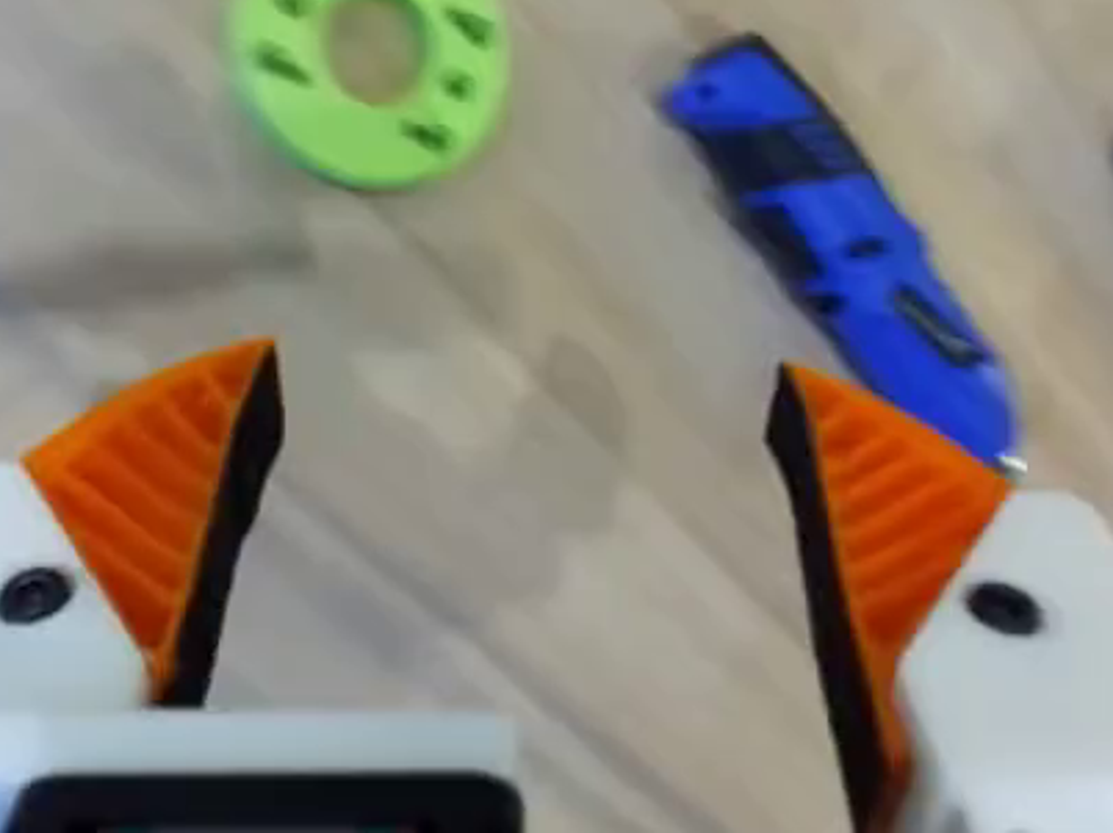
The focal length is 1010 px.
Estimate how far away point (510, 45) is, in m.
0.36
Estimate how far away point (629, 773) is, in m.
0.40
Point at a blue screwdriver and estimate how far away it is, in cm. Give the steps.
Pixel: (845, 291)
Endpoints: (796, 302), (910, 218)
Size in pixels = sqrt((910 - 796)^2 + (302 - 218)^2) = 142 px
True size ≈ 5.2 cm
Depth = focal length * true size / size in pixels = 1010 * 5.2 / 142 = 37.0 cm
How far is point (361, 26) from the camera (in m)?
0.34
